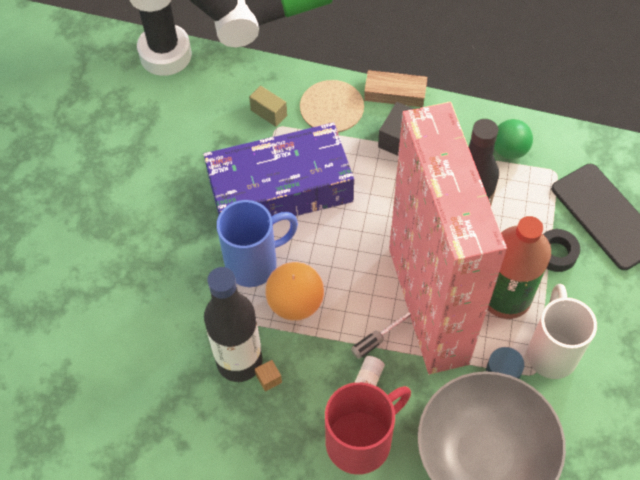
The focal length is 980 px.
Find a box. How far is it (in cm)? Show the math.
Location: (284, 172)
Edge pixels: (213, 193), (347, 161)
Span in the image = sqrt((347 - 213)^2 + (193 - 161)^2) = 138 px
Physical span ≈ 18.7 cm
Depth = focal length * physical span / span in the image = 980 * 18.7 / 138 = 132.8 cm
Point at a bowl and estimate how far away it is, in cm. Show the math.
Location: (490, 431)
Edge pixels: (419, 426), (561, 426)
Span in the image = 561 - 419 = 142 px
Physical span ≈ 16.8 cm
Depth = focal length * physical span / span in the image = 980 * 16.8 / 142 = 115.9 cm
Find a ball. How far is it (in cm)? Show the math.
Location: (513, 139)
Edge pixels: (510, 158), (518, 120)
Span in the image = sqrt((518 - 510)^2 + (158 - 120)^2) = 39 px
Physical span ≈ 5.3 cm
Depth = focal length * physical span / span in the image = 980 * 5.3 / 39 = 133.2 cm
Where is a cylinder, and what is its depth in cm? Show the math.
Location: (506, 362)
Edge pixels: (489, 357), (524, 365)
Span in the image = sqrt((524 - 489)^2 + (365 - 357)^2) = 36 px
Physical span ≈ 4.4 cm
Depth = focal length * physical span / span in the image = 980 * 4.4 / 36 = 119.8 cm
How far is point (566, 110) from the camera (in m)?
2.56
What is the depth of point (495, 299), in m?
1.25
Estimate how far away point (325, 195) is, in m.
1.33
